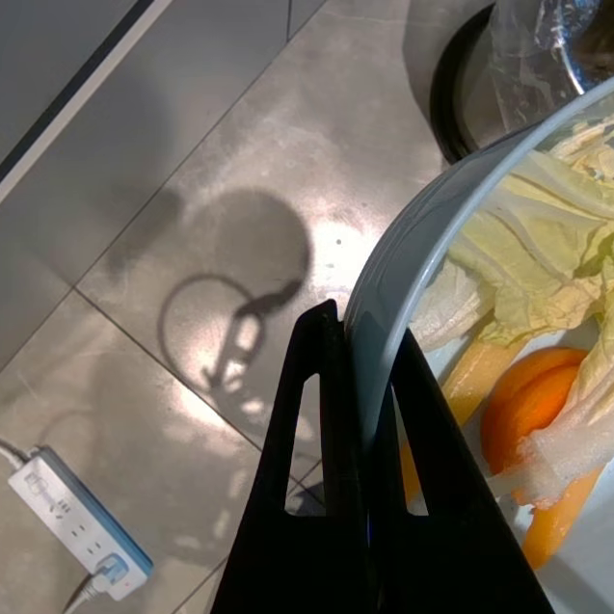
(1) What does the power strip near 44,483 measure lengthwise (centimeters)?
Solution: 20.9 centimeters.
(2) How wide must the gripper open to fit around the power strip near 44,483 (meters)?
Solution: 0.065 meters.
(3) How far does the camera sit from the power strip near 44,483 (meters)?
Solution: 0.769 meters.
